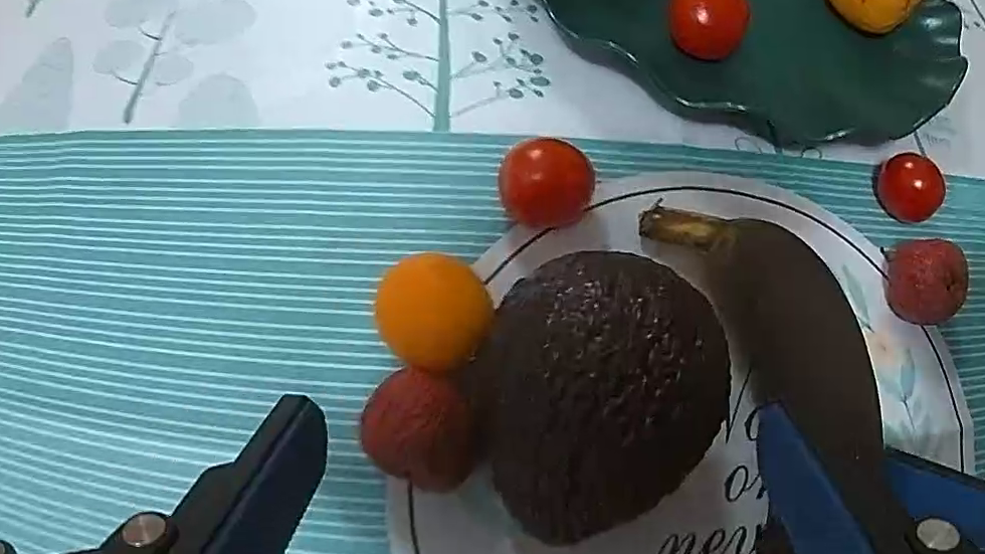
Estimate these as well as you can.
Input: If the green dish at (800, 62) were dragged vertically to the bottom of the photo, would the bottom-right quarter contain it?
Output: Yes
Input: If the items were listed from top to bottom as they appear in the image, would the small orange fruit at (435, 311) come before the lychee?
Output: Yes
Input: Suppose the small orange fruit at (435, 311) is dragged straight away from the dark avocado. Which way does it move in the camera's view, left or right?
Output: Left
Input: For a person standing opposite the camera and facing it, which side of the dark avocado is the small orange fruit at (435, 311) on from their point of view, right or left?
Output: Right
